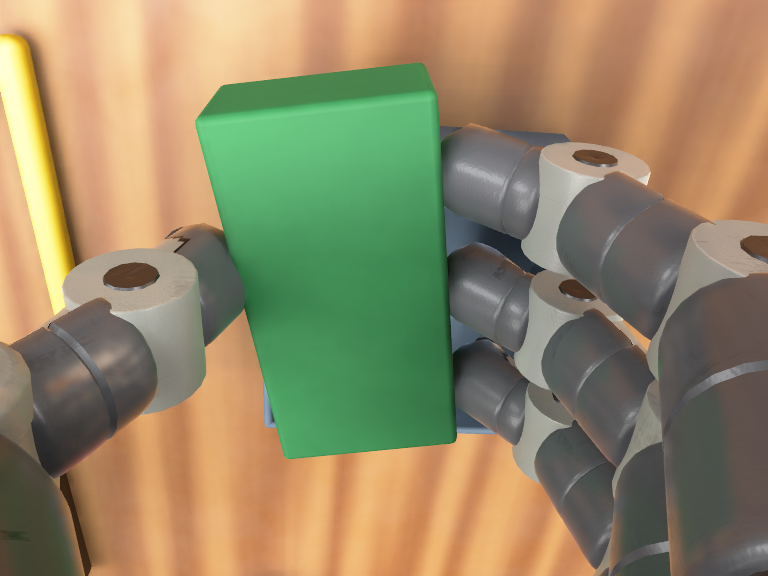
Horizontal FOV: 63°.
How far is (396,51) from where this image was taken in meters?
0.201

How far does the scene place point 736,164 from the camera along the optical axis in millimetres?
226

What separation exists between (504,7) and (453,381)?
118 mm

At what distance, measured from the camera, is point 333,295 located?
0.149 m

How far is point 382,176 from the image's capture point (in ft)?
0.436

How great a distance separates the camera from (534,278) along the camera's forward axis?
5.60 inches

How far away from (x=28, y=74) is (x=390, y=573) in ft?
0.966

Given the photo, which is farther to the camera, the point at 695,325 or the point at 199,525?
the point at 199,525

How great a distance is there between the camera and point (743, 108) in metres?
0.215

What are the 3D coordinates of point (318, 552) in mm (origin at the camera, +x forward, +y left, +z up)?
(334, 35, -142)

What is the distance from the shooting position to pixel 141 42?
19.7 cm

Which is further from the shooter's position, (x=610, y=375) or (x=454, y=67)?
(x=454, y=67)

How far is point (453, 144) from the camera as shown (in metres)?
0.135

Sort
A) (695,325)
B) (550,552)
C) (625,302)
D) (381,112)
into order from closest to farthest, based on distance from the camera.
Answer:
(695,325) < (625,302) < (381,112) < (550,552)

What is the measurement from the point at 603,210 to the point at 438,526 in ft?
0.844

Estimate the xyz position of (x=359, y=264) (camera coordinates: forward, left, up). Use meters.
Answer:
(0.144, 0.006, 0.005)

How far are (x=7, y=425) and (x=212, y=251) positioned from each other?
0.194 ft

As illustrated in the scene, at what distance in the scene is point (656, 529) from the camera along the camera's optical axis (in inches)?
3.43

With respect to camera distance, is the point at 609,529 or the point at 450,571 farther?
the point at 450,571

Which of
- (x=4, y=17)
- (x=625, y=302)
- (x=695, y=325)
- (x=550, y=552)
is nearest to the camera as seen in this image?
(x=695, y=325)

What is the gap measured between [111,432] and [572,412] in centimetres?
9.0

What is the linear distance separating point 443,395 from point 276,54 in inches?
4.74

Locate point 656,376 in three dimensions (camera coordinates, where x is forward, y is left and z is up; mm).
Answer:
(100, -44, -14)
